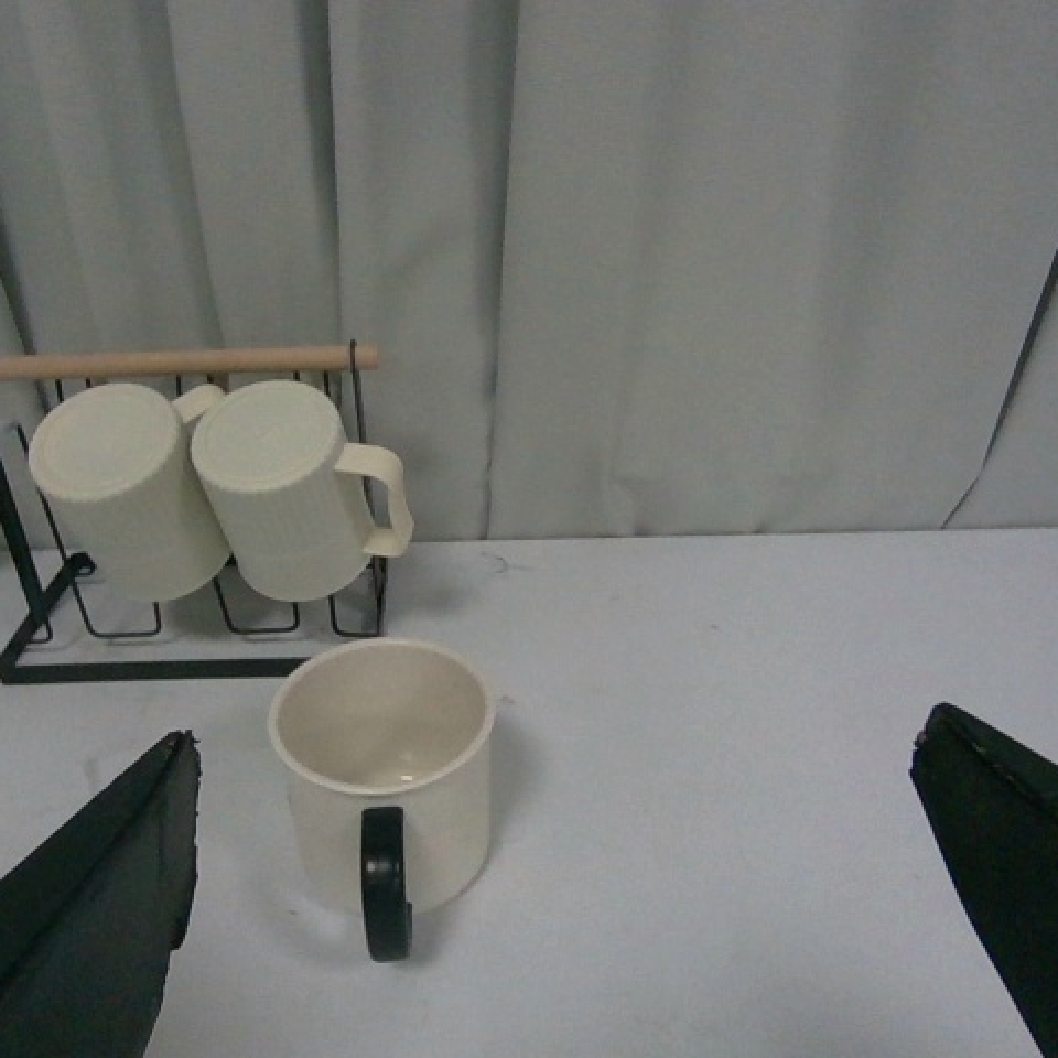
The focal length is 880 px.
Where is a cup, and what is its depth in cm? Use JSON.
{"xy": [378, 726], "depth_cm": 42.6}
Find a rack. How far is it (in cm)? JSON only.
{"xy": [333, 362], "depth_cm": 47.9}
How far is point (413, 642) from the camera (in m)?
0.399
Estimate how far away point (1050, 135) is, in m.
0.461
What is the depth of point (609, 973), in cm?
35.0
